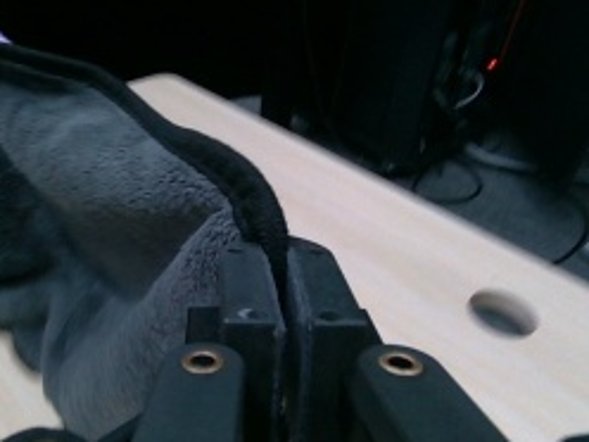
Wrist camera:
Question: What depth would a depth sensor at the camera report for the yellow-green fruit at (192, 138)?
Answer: not in frame

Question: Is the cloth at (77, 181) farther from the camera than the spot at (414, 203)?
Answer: nope

